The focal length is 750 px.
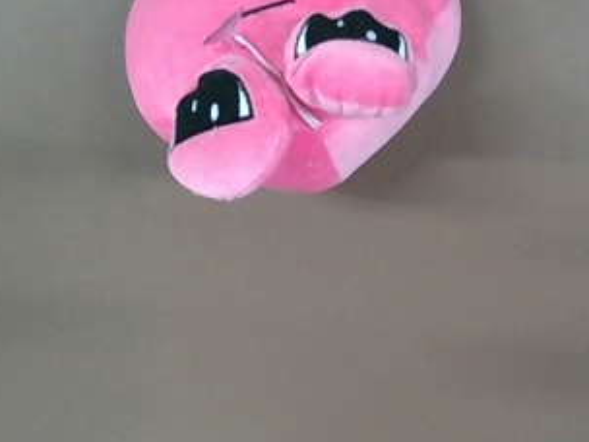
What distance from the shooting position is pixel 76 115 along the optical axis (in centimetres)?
53.4

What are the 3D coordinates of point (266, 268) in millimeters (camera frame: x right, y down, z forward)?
(-19, 35, 546)

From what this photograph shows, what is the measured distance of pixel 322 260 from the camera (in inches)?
21.27

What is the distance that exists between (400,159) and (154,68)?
0.186m

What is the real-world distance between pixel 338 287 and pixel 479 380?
130mm

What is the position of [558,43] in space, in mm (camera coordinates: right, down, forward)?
(174, -117, 487)

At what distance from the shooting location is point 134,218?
54.7 centimetres

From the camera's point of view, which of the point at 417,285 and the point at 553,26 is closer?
the point at 553,26

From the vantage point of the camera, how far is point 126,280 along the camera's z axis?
1.834 ft

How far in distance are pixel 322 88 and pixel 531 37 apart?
230 millimetres

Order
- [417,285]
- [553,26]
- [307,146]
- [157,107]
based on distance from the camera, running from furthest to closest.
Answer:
[417,285] > [553,26] > [157,107] > [307,146]

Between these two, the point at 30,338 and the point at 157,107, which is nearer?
the point at 157,107

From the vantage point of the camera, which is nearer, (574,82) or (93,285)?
(574,82)

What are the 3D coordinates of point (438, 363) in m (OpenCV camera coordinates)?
(0.108, 0.107, 0.550)

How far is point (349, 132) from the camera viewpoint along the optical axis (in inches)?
14.62

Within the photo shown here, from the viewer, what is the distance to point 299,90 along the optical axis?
1.076 ft

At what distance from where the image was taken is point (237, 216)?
1.768 ft

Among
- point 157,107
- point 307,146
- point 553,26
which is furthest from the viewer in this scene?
point 553,26

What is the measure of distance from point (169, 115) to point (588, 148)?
0.920 feet

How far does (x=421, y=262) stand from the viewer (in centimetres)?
53.3

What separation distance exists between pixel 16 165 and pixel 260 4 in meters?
0.260

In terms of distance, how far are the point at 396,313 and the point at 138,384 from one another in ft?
0.667

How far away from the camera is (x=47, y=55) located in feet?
1.727
